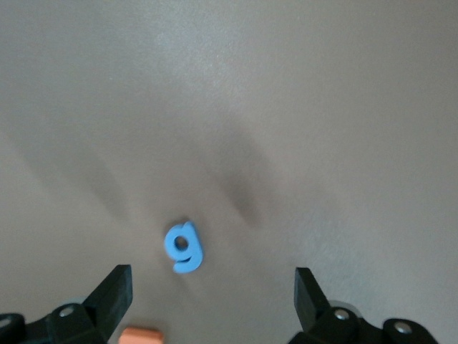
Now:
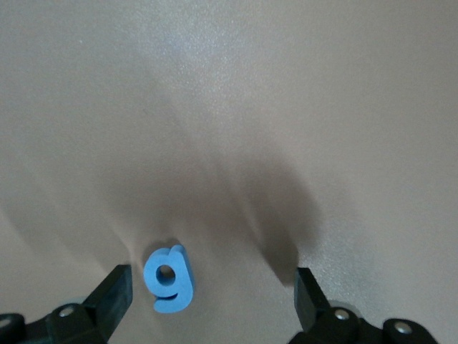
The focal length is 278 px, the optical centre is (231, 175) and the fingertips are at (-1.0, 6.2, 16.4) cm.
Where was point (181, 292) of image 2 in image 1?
[193, 257]
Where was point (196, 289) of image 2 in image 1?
[205, 254]
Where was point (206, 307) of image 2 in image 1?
[213, 268]
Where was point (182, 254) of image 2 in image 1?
[193, 228]
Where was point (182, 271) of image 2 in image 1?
[194, 240]
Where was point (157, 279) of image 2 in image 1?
[174, 247]
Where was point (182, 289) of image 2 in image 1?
[194, 254]
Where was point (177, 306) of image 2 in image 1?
[190, 267]
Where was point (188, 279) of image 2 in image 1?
[198, 246]
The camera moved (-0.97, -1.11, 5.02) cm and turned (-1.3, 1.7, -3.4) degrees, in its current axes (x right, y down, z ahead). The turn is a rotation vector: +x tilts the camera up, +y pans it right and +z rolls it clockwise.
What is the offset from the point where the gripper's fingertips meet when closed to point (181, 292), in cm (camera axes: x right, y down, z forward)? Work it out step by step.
Same point in image 1: (193, 257)
Lens distortion: small
Corrected for the turn = (193, 257) rotated by (1.3, -1.7, 3.4) degrees = (180, 248)
Shift in y = 248 - 292 = -44 px
Pixels from centre = 248 - 175 = 73 px
Depth = (focal length * move down - pixels from centre * move ahead) / shift = (278 * (-1.11) - 73 * 5.02) / (-44) = (-308.58 - 366.46) / (-44) = -675.04 / (-44) = 15.3 cm
Right of the camera = (x - centre x) * depth / focal length = (181 - 231) * 15.3 / 278 = -2.8 cm
Down from the camera = (y - centre y) * depth / focal length = (292 - 175) * 15.3 / 278 = 6.4 cm
Offset = (right, down, depth) - fingertips = (-2.8, 6.4, 15.3) - (-1.0, 6.2, 16.4) = (-1.8, 0.2, -1.1) cm
Would the fingertips close on that exact spot? yes
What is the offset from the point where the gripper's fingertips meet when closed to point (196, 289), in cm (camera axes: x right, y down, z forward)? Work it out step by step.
Same point in image 1: (205, 254)
Lens distortion: small
Corrected for the turn = (205, 254) rotated by (1.3, -1.7, 3.4) degrees = (192, 246)
Shift in y = 246 - 289 = -43 px
Pixels from centre = 246 - 175 = 71 px
Depth = (focal length * move down - pixels from centre * move ahead) / shift = (278 * (-1.11) - 71 * 5.02) / (-43) = (-308.58 - 356.42) / (-43) = -665 / (-43) = 15.5 cm
Right of the camera = (x - centre x) * depth / focal length = (196 - 231) * 15.5 / 278 = -2.0 cm
Down from the camera = (y - centre y) * depth / focal length = (289 - 175) * 15.5 / 278 = 6.4 cm
Offset = (right, down, depth) - fingertips = (-2.0, 6.4, 15.5) - (-1.0, 6.2, 16.4) = (-1.0, 0.2, -0.9) cm
Would the fingertips close on that exact spot? yes
